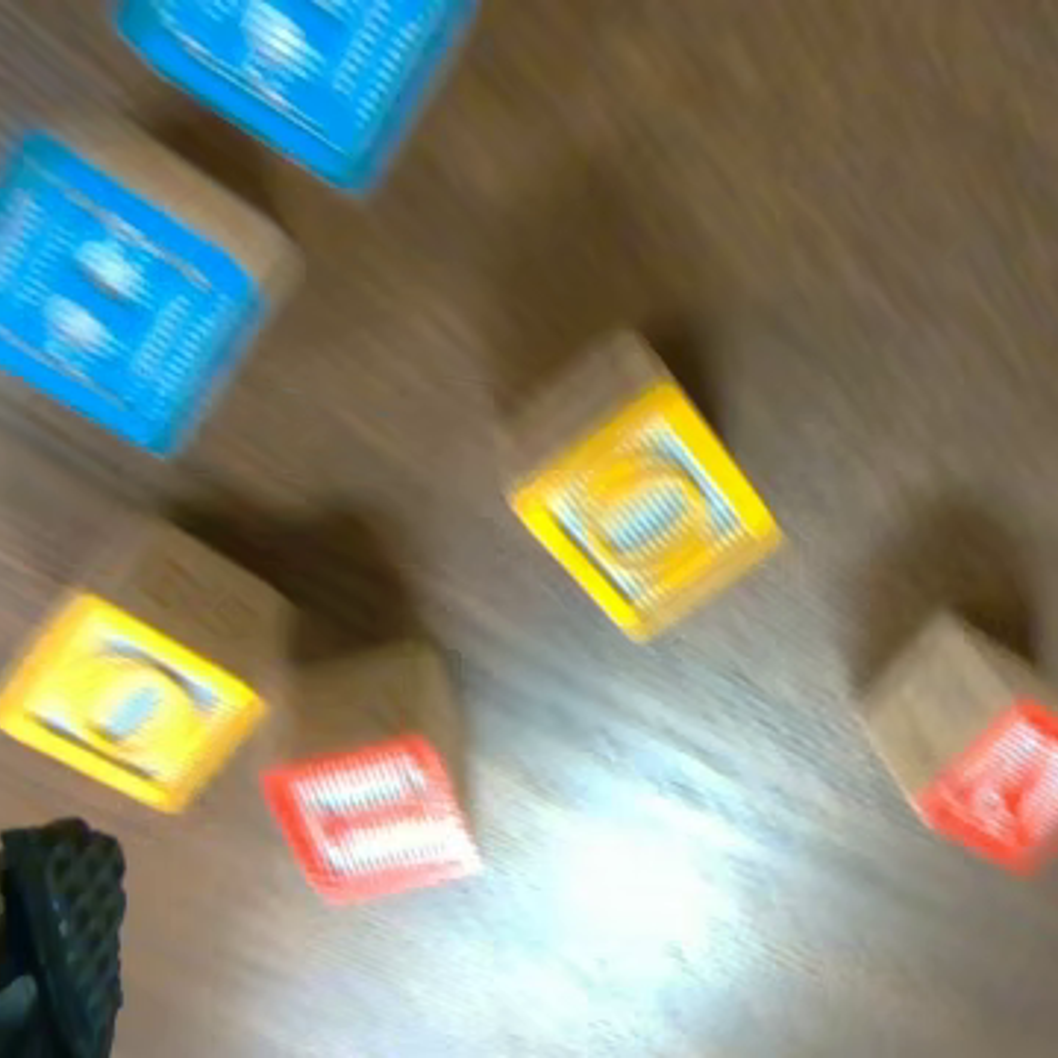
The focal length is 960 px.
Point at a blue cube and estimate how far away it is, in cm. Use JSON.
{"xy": [121, 277], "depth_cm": 12.1}
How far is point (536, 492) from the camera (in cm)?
14.2
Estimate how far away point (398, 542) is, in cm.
17.5
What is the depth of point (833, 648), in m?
0.20
